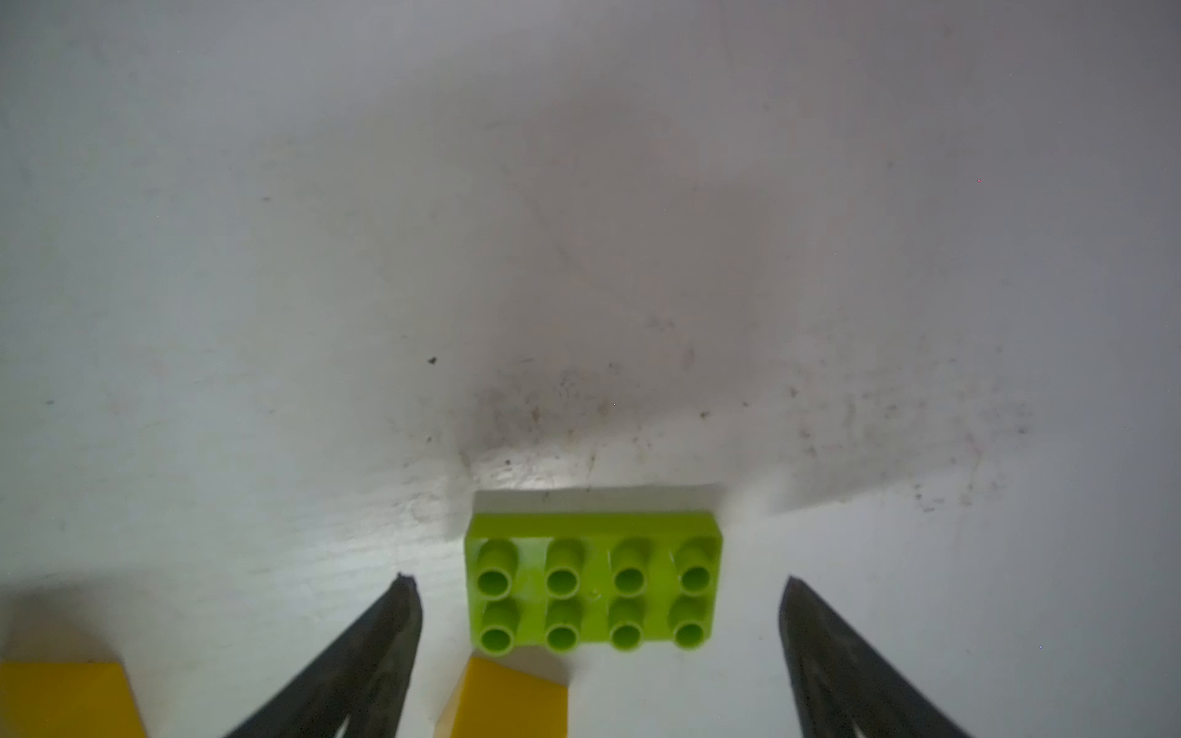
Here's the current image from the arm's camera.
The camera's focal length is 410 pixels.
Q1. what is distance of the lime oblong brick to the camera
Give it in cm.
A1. 10.5 cm

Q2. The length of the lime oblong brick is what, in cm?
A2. 6.2 cm

